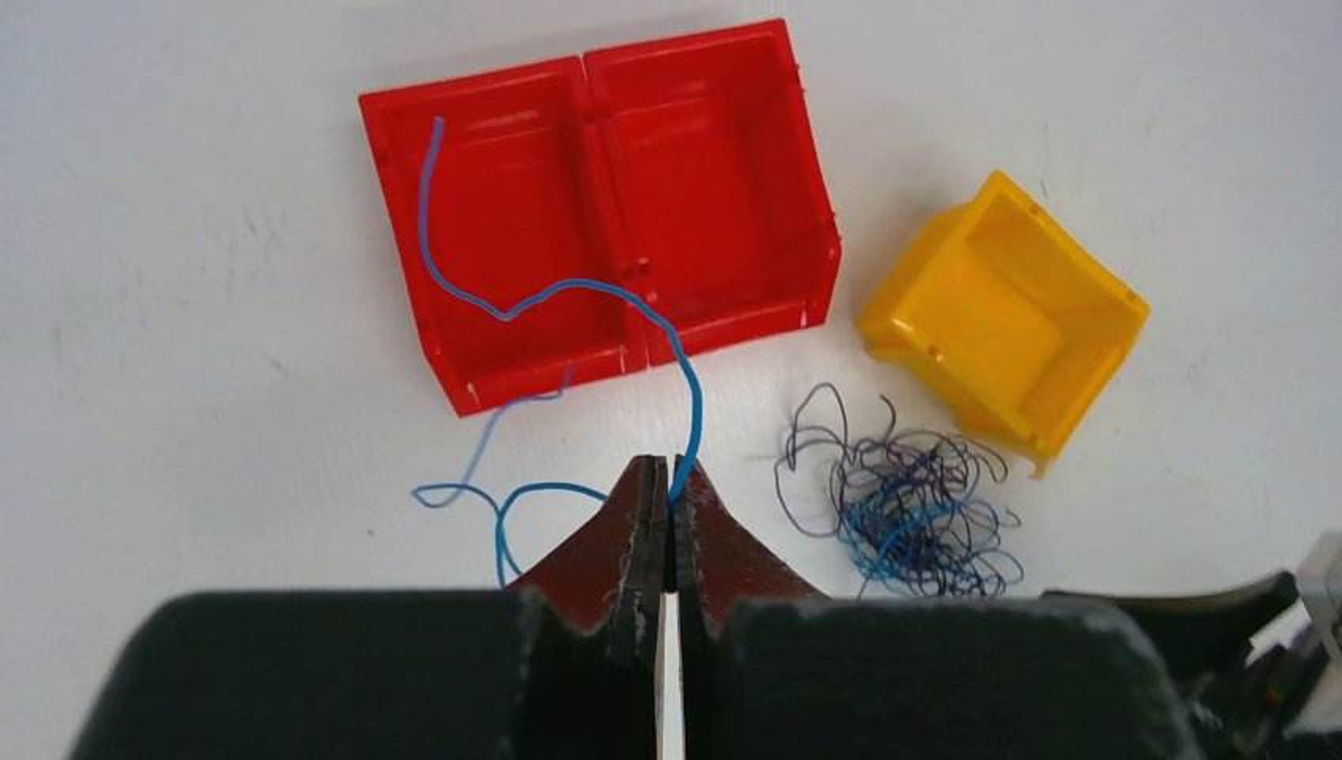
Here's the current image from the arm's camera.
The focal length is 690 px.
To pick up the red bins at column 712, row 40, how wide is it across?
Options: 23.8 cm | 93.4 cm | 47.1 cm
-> 23.8 cm
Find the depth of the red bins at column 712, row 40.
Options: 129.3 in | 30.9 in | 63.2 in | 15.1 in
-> 15.1 in
